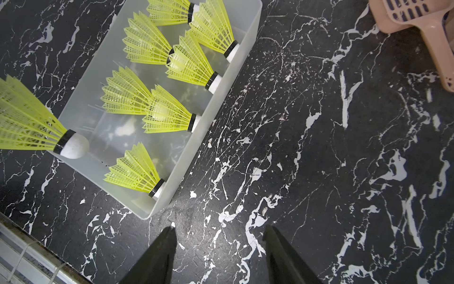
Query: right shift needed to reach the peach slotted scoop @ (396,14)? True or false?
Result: true
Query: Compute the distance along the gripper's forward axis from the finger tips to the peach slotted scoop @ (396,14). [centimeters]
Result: 22.5 centimeters forward.
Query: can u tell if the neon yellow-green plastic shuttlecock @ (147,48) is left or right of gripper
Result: Left, I think.
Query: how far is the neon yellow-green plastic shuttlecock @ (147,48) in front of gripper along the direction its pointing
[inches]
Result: That'd be 7.4 inches.
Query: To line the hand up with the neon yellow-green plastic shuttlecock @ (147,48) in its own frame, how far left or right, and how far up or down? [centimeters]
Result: It's 10.3 centimeters to the left and 10.0 centimeters up in the gripper's frame.
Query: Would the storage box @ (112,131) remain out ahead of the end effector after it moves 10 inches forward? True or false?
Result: false
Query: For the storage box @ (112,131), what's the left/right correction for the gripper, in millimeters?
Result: 179 millimeters to the left, approximately.
